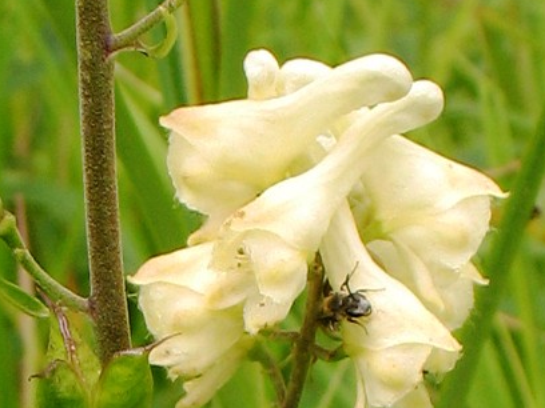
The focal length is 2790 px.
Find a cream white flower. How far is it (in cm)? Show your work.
Location: (313, 208)
Edges: (155, 362), (440, 111)
Apparent span = √((440 - 155)² + (362 - 111)²) = 380 px
Physical span ≈ 3.5 cm
Distance = focal length × physical span / apparent span = 2790 × 3.5 / 380 = 25.7 cm
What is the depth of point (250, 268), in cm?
25.5
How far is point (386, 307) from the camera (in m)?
0.25
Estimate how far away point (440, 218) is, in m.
0.26
